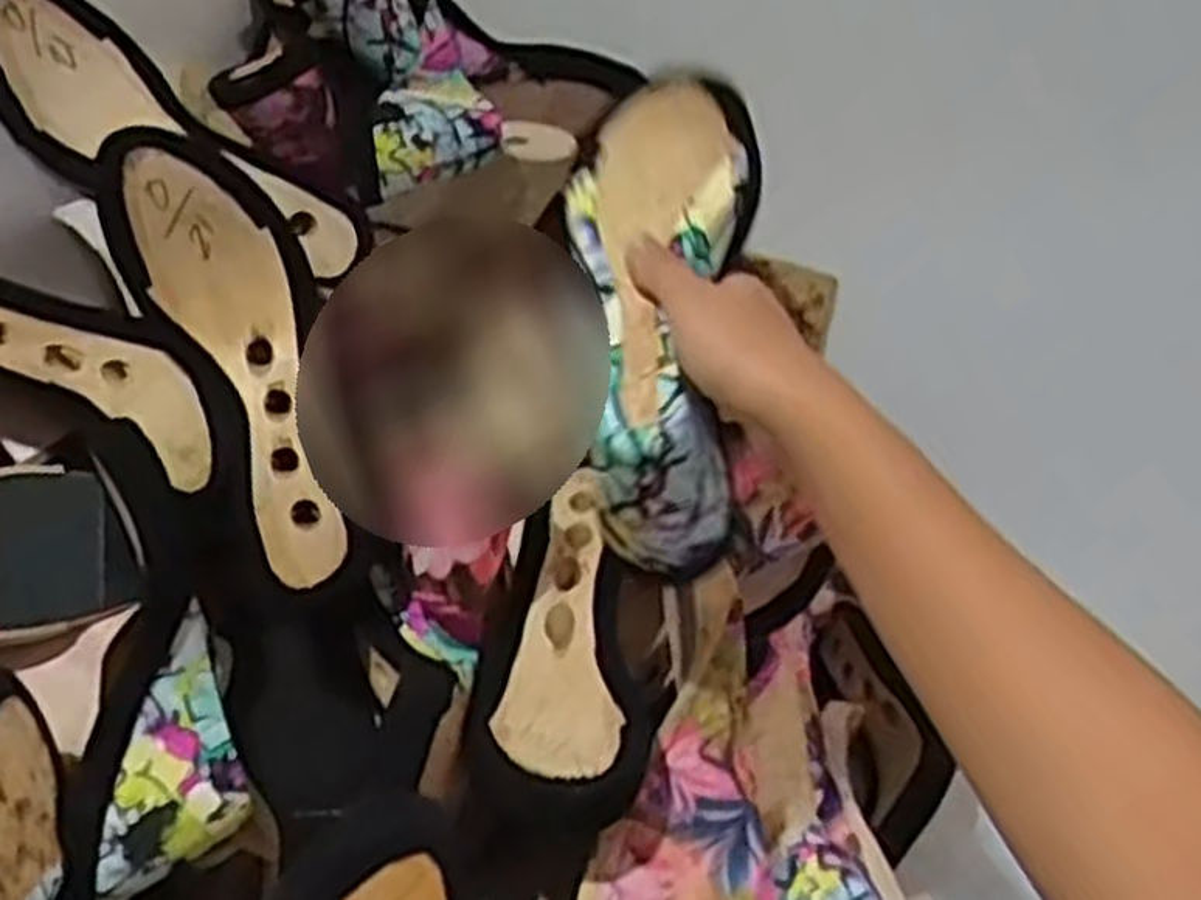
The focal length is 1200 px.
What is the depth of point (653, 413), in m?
0.493
